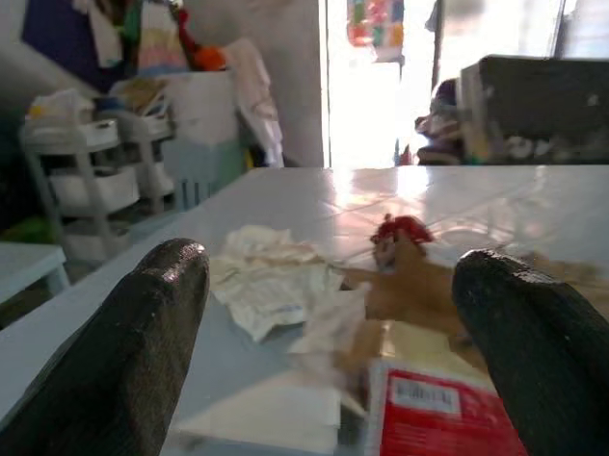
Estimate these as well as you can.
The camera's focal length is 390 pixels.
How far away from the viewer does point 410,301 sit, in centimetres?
Around 30.4 cm.

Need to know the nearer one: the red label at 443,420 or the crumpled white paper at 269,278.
Pretty sure it's the red label.

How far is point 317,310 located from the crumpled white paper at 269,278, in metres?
Just about 0.059 m.

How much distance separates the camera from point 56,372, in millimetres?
It's roughly 63 mm from the lens.

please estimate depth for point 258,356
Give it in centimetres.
27.4 cm from the camera.

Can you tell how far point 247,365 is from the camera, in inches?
Somewhere near 10.5 in.

